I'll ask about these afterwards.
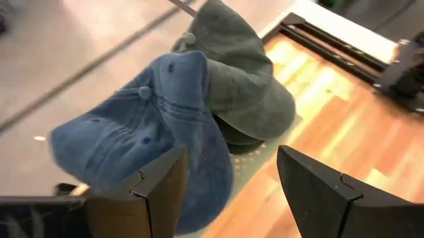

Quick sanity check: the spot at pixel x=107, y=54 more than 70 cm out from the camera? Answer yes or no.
yes
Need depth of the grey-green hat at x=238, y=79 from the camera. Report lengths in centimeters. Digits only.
27
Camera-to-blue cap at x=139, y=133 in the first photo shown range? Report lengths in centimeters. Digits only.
25
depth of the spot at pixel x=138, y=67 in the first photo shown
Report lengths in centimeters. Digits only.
175
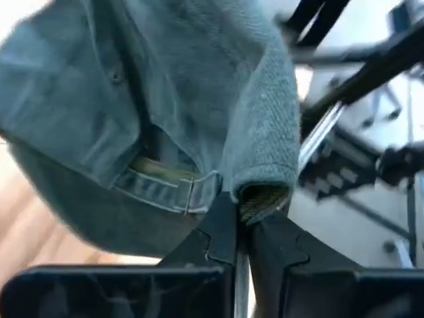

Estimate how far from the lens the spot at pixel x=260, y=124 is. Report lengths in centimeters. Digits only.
9
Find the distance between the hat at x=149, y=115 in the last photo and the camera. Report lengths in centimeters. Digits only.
19
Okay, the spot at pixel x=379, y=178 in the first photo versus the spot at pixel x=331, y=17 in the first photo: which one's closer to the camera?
spot at pixel x=379, y=178 in the first photo
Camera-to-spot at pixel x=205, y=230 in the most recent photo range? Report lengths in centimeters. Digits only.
7
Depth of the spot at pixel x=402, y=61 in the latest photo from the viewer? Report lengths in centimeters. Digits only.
34
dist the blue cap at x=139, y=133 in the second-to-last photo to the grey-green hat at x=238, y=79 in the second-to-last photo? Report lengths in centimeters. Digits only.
14
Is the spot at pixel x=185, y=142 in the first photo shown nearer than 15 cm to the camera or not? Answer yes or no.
no
